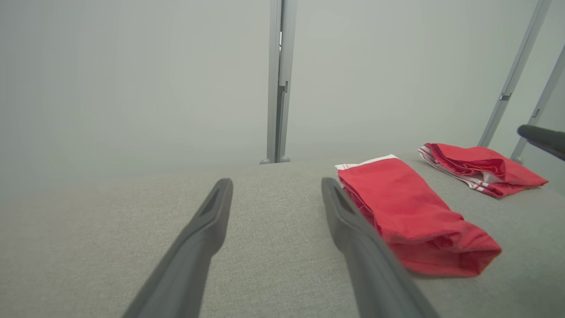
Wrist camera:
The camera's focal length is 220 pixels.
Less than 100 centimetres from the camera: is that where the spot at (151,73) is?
Yes.
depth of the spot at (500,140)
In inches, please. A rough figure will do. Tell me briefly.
Measured from the camera, the spot at (500,140) is 41 inches away.
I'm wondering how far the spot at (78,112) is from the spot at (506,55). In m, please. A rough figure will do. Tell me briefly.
distance from the spot at (506,55) to the spot at (78,112) is roughly 1.49 metres
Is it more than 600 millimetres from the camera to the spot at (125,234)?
No.
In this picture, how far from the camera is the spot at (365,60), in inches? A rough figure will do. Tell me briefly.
In camera coordinates, the spot at (365,60) has a depth of 29 inches.
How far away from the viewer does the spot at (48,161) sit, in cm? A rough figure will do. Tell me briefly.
The camera is separated from the spot at (48,161) by 60 centimetres.
